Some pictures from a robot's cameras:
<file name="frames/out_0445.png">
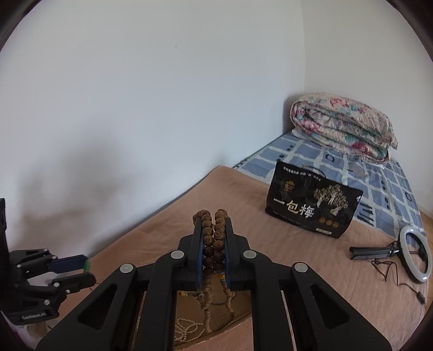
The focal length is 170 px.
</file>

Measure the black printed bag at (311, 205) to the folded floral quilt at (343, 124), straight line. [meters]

distance from the black printed bag at (311, 205) to the folded floral quilt at (343, 124) is roughly 0.720 metres

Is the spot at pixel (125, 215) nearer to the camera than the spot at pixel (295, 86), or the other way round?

Of the spot at pixel (295, 86) and the spot at pixel (125, 215), nearest the camera position is the spot at pixel (125, 215).

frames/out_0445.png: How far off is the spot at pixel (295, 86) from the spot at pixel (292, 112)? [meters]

The 3D distance between the spot at pixel (292, 112) and the spot at pixel (295, 86) comes to 0.299 metres.

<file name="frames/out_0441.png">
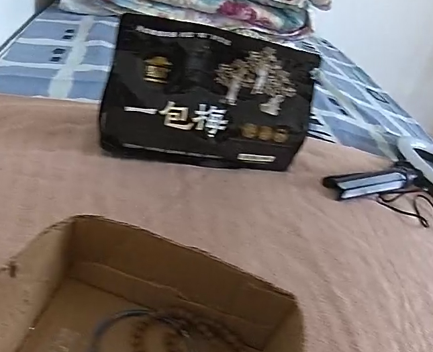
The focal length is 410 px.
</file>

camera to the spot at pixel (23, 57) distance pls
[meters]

The distance from the camera to the spot at pixel (23, 57) comes out to 0.671 metres.

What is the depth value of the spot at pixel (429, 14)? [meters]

In camera coordinates, the spot at pixel (429, 14) has a depth of 1.596 metres.

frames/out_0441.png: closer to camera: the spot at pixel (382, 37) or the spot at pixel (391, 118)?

Comparing how far the spot at pixel (382, 37) and the spot at pixel (391, 118) are from the camera, the nearer is the spot at pixel (391, 118).

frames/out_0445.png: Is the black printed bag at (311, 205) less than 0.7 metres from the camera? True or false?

true

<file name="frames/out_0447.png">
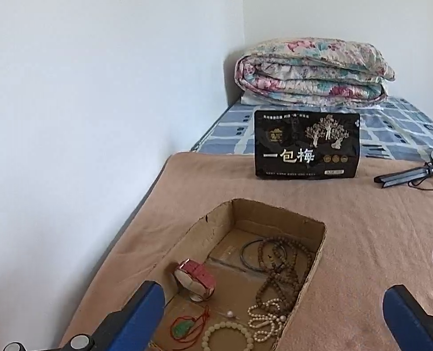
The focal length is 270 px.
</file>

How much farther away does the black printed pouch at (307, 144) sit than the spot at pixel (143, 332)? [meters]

The front-to-back separation from the spot at pixel (143, 332) back to the black printed pouch at (307, 144) is 0.474 metres.

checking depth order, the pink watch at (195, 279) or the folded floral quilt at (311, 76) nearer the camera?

Between the folded floral quilt at (311, 76) and the pink watch at (195, 279), the nearer to the camera turns out to be the pink watch.

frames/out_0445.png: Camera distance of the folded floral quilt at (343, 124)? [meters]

From the look of it, the folded floral quilt at (343, 124) is 0.697 metres from the camera.

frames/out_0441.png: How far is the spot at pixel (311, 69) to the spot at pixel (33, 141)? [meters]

In the real scene, the spot at pixel (311, 69) and the spot at pixel (33, 141) are separated by 0.320 metres, point to point.

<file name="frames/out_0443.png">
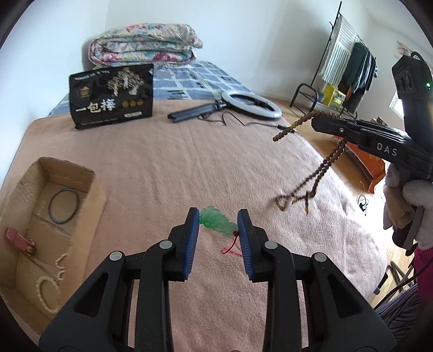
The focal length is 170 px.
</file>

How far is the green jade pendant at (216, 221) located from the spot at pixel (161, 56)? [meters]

The estimated distance from the spot at pixel (161, 56) to the green jade pendant at (216, 221) is 1.092 metres.

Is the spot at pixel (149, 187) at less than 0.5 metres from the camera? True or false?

true

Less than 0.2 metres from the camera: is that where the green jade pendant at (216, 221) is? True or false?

true

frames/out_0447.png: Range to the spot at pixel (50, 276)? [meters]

Along the camera's viewing axis, the spot at pixel (50, 276) is 0.333 metres out.

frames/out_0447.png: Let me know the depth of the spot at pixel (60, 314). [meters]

The camera is separated from the spot at pixel (60, 314) by 0.332 metres.

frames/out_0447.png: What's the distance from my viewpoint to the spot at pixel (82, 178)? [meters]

The camera depth at the spot at pixel (82, 178) is 0.420 metres.

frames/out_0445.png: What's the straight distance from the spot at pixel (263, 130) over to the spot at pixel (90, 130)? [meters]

The distance from the spot at pixel (263, 130) to the spot at pixel (90, 130) is 0.748 metres.

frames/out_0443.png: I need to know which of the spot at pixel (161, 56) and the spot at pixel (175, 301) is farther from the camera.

From the camera's viewpoint, the farther of the spot at pixel (161, 56) and the spot at pixel (175, 301) is the spot at pixel (161, 56).

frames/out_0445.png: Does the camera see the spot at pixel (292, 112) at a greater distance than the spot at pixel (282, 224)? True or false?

true

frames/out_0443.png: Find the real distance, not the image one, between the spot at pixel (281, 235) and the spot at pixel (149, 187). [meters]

The real-world distance between the spot at pixel (281, 235) and the spot at pixel (149, 187) is approximately 0.243 metres.

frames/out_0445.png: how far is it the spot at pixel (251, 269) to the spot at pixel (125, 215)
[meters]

A string stretched from the spot at pixel (251, 269) to the spot at pixel (125, 215) would measure 0.411 metres.

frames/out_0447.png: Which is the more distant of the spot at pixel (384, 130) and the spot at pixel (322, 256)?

Of the spot at pixel (384, 130) and the spot at pixel (322, 256), the one with the larger depth is the spot at pixel (384, 130).

